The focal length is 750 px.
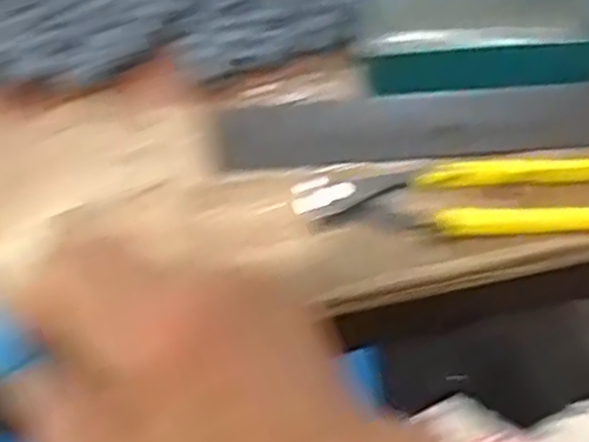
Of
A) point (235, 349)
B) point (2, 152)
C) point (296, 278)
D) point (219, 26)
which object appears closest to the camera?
point (235, 349)

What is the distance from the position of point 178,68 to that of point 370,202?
0.511ft

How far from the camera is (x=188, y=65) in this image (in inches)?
18.35

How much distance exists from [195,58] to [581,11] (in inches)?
10.60

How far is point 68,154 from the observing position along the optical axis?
43.8 centimetres

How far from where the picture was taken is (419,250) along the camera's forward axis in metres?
0.385

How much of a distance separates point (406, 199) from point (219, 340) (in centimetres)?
23.0

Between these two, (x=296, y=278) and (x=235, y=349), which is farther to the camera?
(x=296, y=278)

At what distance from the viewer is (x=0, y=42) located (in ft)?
1.613

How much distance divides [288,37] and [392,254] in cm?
17.2

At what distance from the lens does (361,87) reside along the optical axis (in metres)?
0.456

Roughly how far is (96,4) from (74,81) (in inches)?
2.72

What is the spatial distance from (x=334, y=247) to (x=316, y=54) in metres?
0.142

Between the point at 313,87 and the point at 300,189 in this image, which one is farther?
the point at 313,87

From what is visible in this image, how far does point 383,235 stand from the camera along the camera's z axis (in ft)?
1.273

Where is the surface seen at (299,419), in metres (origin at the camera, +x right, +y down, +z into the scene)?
(0.001, 0.050, 0.187)

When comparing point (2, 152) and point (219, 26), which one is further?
point (219, 26)

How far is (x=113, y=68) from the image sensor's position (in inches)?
18.57

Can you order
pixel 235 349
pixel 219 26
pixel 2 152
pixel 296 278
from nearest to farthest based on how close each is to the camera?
pixel 235 349, pixel 296 278, pixel 2 152, pixel 219 26

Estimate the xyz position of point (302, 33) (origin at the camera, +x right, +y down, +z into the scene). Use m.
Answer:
(0.005, -0.119, 0.478)

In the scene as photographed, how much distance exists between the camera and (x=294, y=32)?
1.573ft

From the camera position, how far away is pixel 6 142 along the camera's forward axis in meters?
0.440

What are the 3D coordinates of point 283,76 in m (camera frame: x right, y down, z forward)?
(-0.006, -0.089, 0.463)
